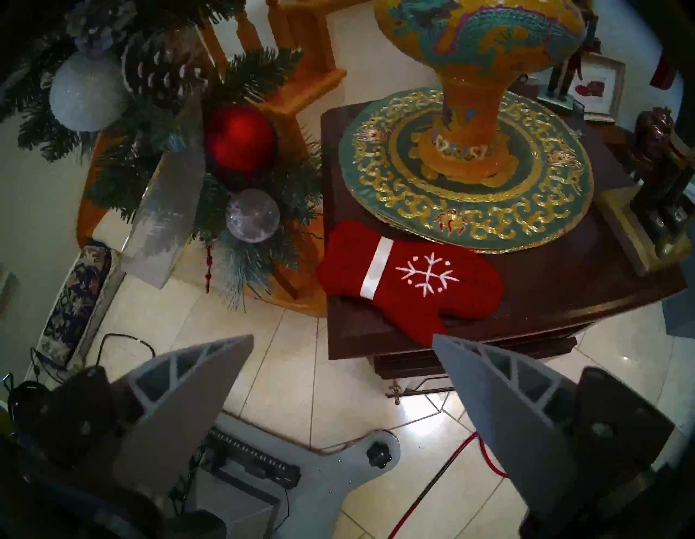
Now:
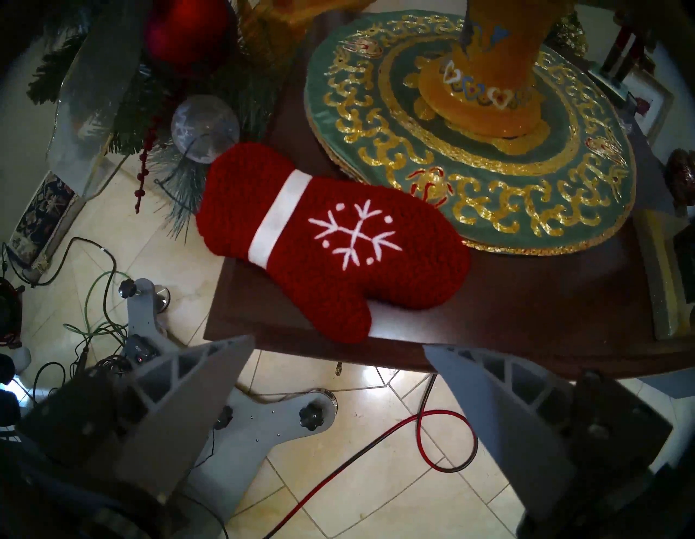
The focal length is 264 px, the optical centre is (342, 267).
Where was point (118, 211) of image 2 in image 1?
[147, 303]
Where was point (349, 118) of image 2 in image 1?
[382, 190]
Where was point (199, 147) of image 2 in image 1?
[252, 231]
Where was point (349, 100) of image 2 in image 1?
[378, 177]
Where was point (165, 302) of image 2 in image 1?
hidden
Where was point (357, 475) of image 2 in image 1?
[434, 505]
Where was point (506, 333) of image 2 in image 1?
[528, 300]
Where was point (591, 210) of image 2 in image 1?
[561, 207]
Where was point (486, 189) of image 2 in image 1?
[487, 214]
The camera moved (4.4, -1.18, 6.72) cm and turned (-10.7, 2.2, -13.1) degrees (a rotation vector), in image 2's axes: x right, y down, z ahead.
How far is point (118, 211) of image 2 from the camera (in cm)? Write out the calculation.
In image 1: (147, 303)
Lens distortion: too large to triangulate
Estimated depth ≈ 100.5 cm
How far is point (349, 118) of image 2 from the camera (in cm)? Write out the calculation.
In image 1: (382, 190)
Lens distortion: small
Corrected for the turn = (382, 190) rotated by (10.7, -2.2, 13.1) degrees = (398, 145)
Parallax in x = 398 - 349 = 49 px
Pixels from centre = 398 - 342 = 56 px
Depth = (focal length * move right - pixels from centre * move ahead) / parallax = (264 * 4.4 - 56 * 6.72) / 49 = (1161.6 - 376.32) / 49 = 785.28 / 49 = 16.0 cm
